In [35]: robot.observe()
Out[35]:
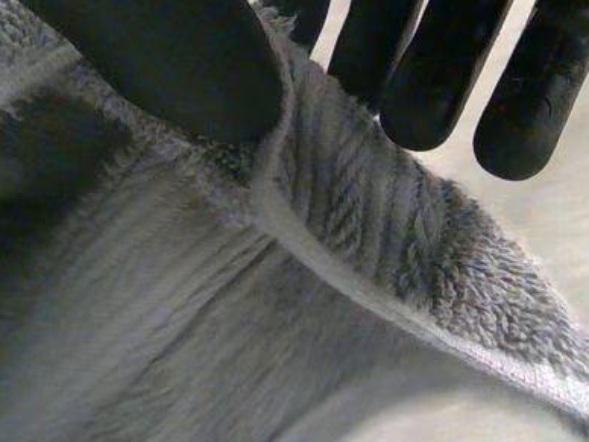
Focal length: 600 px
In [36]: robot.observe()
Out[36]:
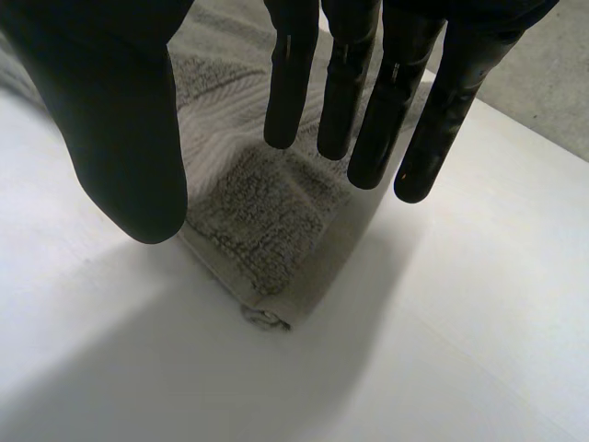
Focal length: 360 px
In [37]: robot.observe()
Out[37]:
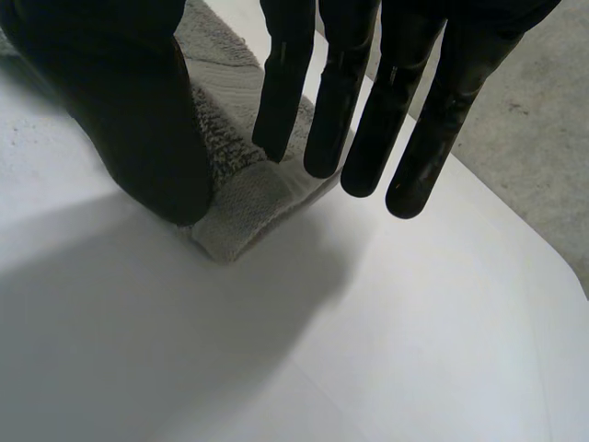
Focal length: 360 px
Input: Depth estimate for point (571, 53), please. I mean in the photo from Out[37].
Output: 48.2 centimeters
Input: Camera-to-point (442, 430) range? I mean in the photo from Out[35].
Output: 58.2 centimeters
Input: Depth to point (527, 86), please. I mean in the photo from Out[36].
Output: 54.3 centimeters
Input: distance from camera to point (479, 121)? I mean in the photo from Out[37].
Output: 55.6 centimeters
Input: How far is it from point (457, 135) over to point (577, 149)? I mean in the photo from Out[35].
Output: 11.8 centimeters
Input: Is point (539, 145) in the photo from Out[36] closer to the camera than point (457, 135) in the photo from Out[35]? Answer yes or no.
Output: Yes
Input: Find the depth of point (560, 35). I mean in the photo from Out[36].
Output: 50.1 centimeters
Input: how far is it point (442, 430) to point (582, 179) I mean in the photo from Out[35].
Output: 27.4 centimeters
